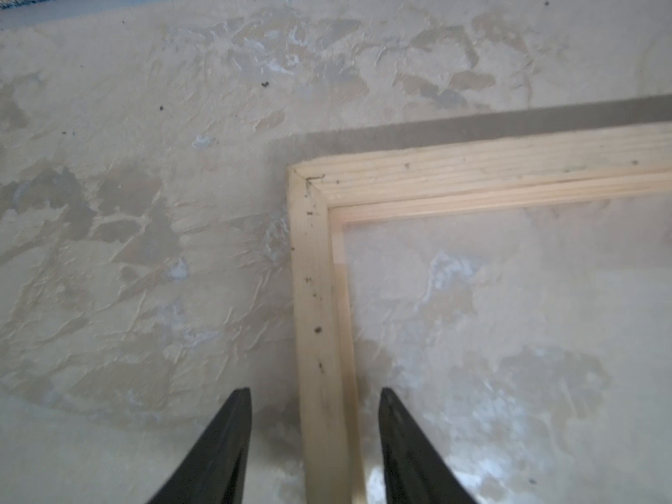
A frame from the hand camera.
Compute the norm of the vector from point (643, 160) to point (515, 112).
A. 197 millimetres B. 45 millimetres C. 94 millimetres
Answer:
B
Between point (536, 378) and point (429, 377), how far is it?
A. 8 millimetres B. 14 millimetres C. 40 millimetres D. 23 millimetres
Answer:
C
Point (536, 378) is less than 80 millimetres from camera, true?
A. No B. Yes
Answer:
A
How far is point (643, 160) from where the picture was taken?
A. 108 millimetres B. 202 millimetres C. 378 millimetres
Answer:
A
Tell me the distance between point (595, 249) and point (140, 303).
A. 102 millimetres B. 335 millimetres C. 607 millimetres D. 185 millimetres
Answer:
D
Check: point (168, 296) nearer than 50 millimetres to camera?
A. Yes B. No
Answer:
B
